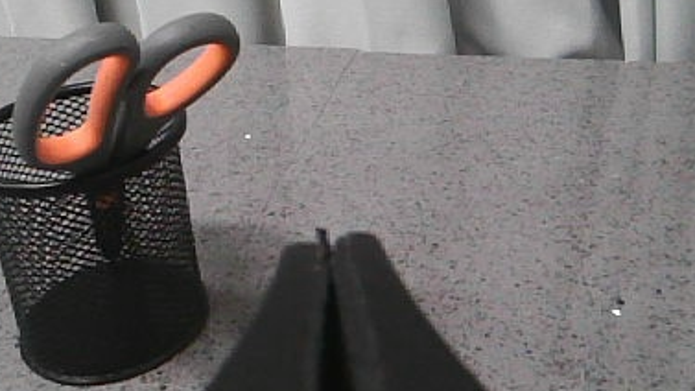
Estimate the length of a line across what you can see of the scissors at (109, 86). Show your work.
Actual size ≈ 7.4 cm
Edge pixels: (29, 161), (187, 15)
Apparent size = √((187 − 29)² + (161 − 15)²) = 215 px
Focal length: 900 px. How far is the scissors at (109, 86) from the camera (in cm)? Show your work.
Distance = focal length × actual size / apparent size = 900 × 7.4 / 215 = 31.0 cm
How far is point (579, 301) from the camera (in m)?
0.39
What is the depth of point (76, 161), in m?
0.31
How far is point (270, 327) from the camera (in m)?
0.09
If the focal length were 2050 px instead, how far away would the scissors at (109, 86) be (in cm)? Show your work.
Distance = focal length × actual size / apparent size = 2050 × 7.4 / 215 = 70.6 cm
